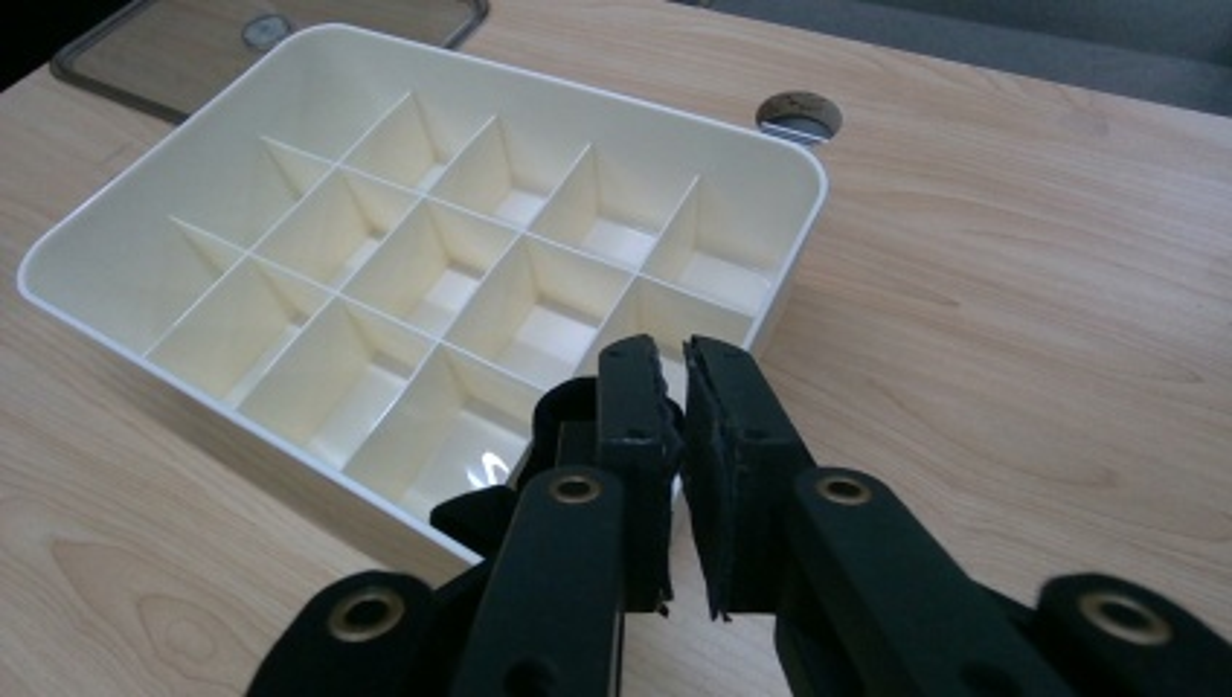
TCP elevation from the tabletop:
15.7 cm
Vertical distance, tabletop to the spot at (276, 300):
1.5 cm
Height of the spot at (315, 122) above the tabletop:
3.4 cm
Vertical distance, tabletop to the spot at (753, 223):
2.9 cm
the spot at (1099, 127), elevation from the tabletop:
0.0 cm
